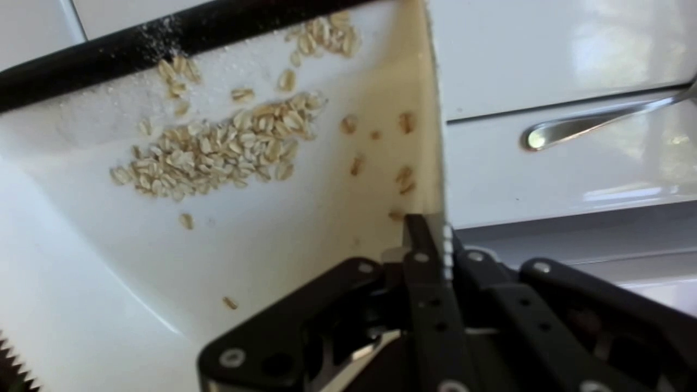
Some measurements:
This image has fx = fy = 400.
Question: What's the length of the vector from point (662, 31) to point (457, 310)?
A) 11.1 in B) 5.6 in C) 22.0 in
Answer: A

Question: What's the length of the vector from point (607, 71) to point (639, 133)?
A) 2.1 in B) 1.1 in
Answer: A

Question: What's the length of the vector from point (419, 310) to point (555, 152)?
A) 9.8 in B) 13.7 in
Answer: A

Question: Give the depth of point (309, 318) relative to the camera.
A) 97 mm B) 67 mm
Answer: A

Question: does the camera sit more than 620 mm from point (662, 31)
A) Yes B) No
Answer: B

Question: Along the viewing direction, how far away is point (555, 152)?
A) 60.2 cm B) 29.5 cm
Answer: B

